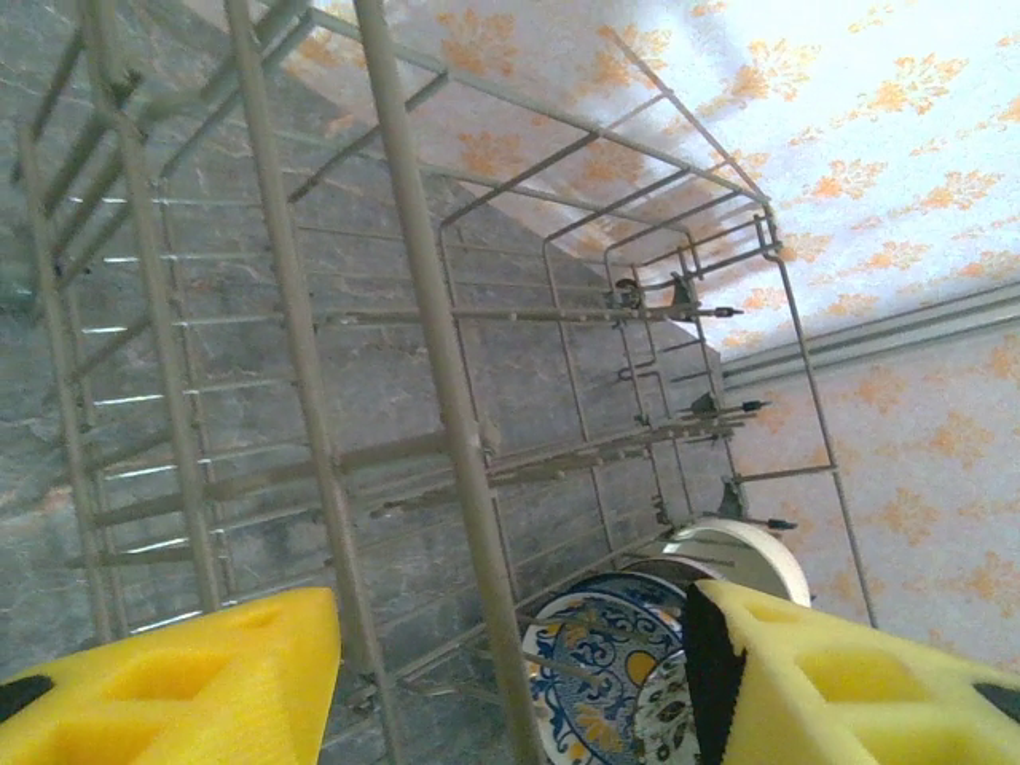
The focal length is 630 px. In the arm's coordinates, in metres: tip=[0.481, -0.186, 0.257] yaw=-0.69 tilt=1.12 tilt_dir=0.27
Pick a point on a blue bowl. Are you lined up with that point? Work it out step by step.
Blue bowl: at (598, 660)
Going straight down, the gripper lands at: (52, 628)
Gap right in the image ≈ 0.274 m
Gap up in the image ≈ -0.019 m
Image right, in the arm's axes = (cos(yaw), sin(yaw)) = (cos(-0.69), sin(-0.69)) = (0.771, -0.637)
Image up, in the arm's axes = (-sin(yaw), cos(yaw)) = (0.637, 0.771)
Move = gap right × image right + gap up × image up = 0.274 × (0.771, -0.637) + (-0.019) × (0.637, 0.771) = (0.199, -0.189) m
Goal = tip + move = (0.481, -0.186) + (0.199, -0.189) = (0.680, -0.375) m
Length of the move = √(0.199² + (-0.189)²) = 0.274 m
Lined up (within 0.02 m)? 0.274 ≥ 0.02, so no
